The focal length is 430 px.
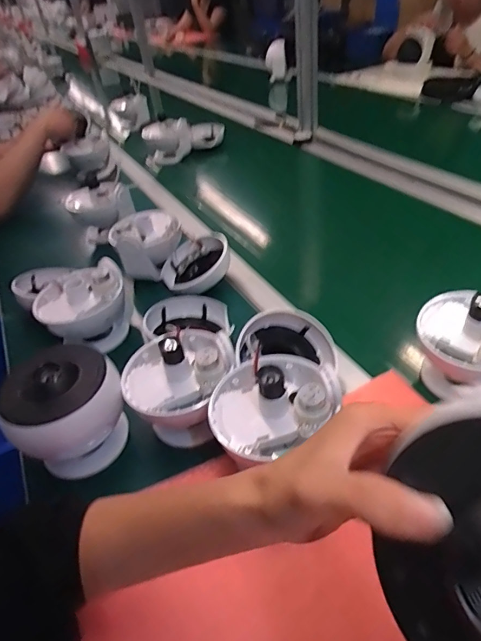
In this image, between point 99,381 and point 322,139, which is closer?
point 99,381

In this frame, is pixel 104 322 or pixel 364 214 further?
pixel 364 214

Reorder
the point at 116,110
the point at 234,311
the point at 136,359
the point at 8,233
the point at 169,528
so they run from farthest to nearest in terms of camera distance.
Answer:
the point at 116,110
the point at 8,233
the point at 234,311
the point at 136,359
the point at 169,528

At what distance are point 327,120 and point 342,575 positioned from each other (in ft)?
6.024

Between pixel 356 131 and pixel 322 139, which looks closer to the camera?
pixel 322 139

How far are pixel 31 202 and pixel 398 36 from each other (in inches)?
61.94

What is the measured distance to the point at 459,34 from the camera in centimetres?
149.9

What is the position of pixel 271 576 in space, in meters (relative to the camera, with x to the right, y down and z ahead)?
(0.026, 0.211, 0.355)

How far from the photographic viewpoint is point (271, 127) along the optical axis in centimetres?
126.3

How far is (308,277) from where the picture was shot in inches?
55.95

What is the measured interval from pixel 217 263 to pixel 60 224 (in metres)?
0.610

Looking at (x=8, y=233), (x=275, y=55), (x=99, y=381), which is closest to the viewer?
(x=99, y=381)

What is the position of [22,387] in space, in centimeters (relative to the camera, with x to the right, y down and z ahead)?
(-20.9, 6.4, 42.4)

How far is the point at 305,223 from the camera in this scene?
133.2 cm

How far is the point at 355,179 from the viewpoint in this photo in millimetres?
1223

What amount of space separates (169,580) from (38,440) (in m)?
0.171

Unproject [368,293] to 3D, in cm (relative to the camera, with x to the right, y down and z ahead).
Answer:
(41.2, -8.6, 137.0)

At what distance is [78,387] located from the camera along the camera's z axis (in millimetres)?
421

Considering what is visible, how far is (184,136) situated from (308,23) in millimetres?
399

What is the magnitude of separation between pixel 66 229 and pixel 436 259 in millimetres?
1047

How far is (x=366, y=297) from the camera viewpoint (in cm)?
137.6

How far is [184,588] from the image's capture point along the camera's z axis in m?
0.350

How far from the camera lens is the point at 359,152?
3.905 ft
